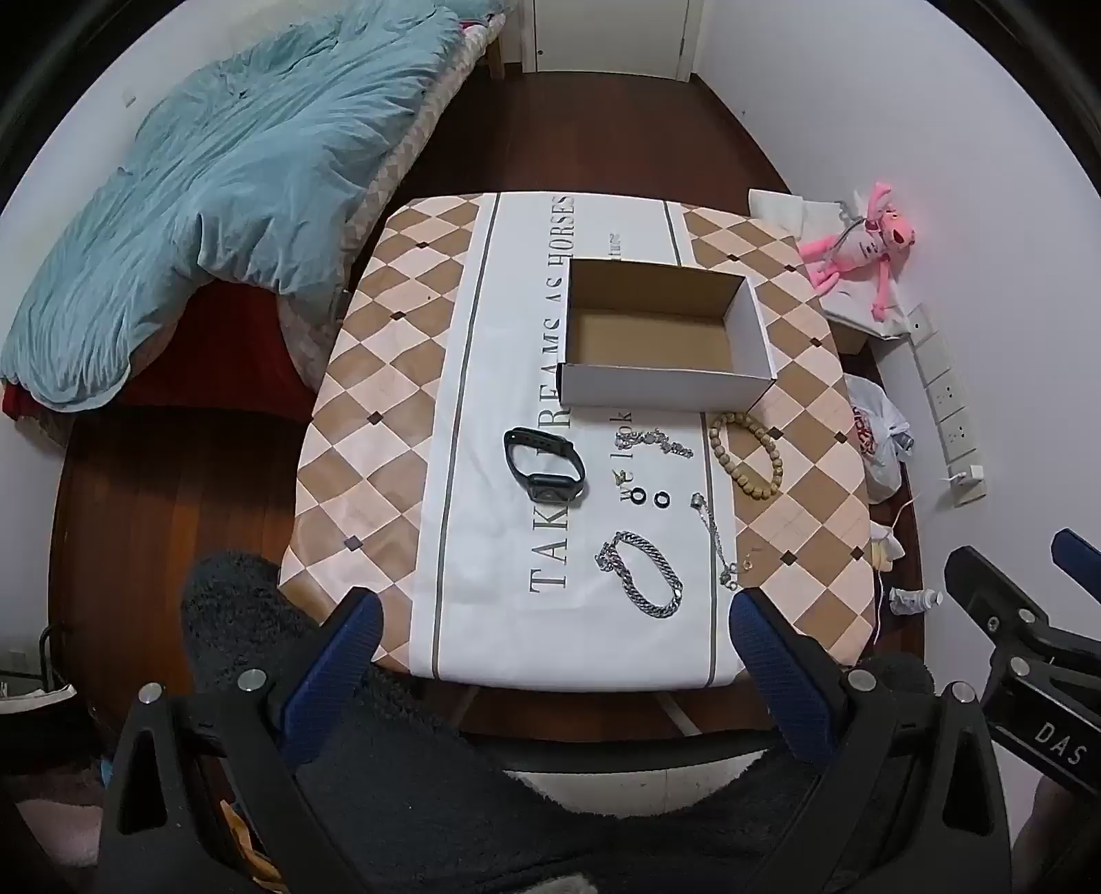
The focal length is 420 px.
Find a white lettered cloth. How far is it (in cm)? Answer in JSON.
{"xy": [514, 603], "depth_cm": 32.2}
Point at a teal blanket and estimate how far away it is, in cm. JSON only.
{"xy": [246, 178], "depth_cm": 32.0}
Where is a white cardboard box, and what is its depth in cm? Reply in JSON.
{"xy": [659, 336], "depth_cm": 40.0}
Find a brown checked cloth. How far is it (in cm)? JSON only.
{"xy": [369, 436], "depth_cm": 36.8}
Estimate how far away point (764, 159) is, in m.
1.152
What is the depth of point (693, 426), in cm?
37.1
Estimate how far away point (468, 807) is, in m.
0.232
